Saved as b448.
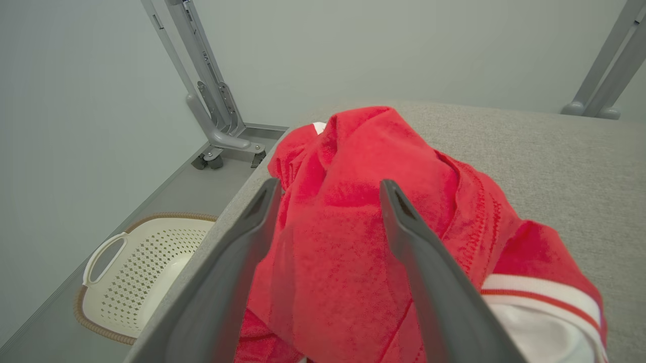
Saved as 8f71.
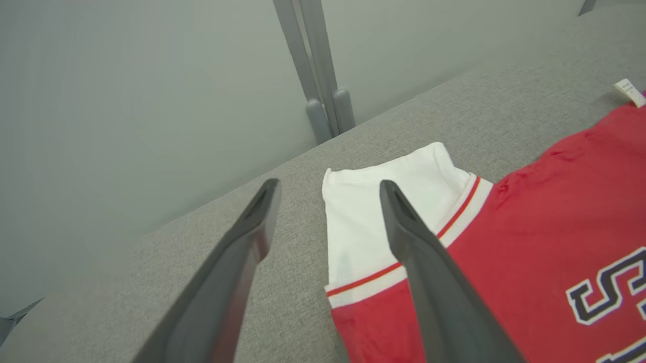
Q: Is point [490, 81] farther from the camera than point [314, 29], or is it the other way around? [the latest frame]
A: point [314, 29]
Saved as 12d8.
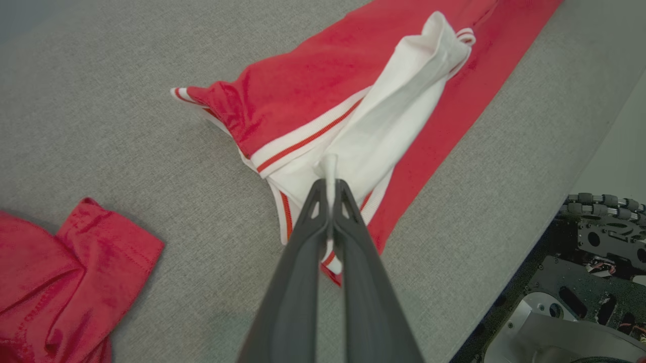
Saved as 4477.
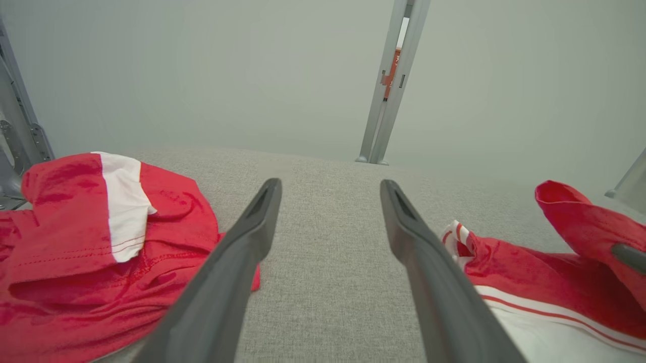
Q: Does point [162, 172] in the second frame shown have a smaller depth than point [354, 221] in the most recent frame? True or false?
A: false
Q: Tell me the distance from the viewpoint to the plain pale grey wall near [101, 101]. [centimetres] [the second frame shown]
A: 40.5 centimetres
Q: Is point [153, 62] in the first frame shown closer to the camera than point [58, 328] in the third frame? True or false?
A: false
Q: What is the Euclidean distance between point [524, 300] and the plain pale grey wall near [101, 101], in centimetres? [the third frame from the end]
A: 60.1 centimetres
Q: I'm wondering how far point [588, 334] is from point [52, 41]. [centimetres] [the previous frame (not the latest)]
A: 68.3 centimetres
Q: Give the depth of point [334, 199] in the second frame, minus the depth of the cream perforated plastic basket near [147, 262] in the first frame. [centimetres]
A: -32.5 centimetres
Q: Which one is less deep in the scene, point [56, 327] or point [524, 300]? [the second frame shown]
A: point [524, 300]
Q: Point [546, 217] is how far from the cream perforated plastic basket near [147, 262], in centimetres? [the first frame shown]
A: 72.6 centimetres
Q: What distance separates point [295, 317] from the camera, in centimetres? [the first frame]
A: 10.6 centimetres
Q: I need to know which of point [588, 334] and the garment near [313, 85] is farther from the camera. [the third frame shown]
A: point [588, 334]
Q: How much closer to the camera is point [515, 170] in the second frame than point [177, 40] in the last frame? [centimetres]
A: 39.5 centimetres
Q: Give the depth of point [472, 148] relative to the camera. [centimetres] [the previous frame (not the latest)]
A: 21.4 centimetres
